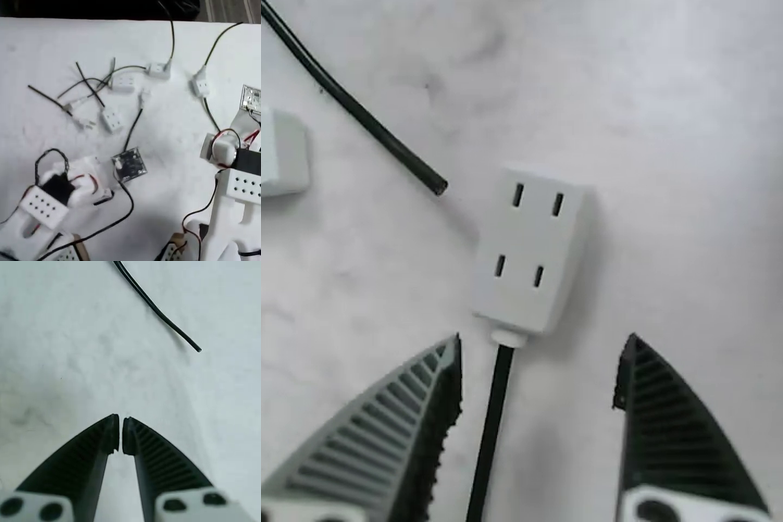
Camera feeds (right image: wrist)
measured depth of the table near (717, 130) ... 0.136 m.
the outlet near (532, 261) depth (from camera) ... 0.144 m.
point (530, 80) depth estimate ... 0.141 m.
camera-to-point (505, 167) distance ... 0.142 m.
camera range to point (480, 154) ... 0.146 m.
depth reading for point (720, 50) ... 0.134 m.
